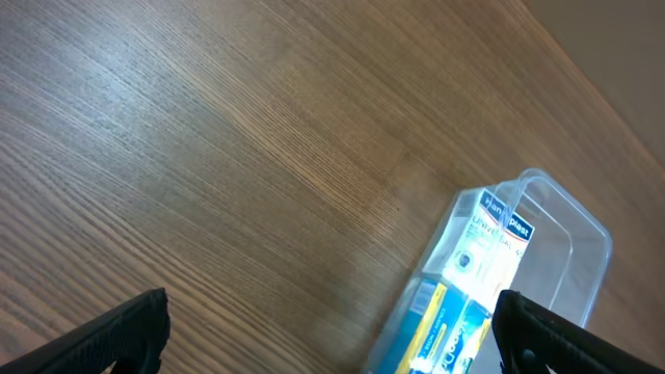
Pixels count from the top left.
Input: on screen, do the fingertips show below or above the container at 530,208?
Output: below
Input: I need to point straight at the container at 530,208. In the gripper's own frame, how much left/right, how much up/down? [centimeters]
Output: 25 centimeters right / 14 centimeters down
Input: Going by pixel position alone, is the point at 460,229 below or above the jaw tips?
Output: above
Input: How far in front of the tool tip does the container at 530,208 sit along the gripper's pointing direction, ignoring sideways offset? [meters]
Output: 0.30 meters
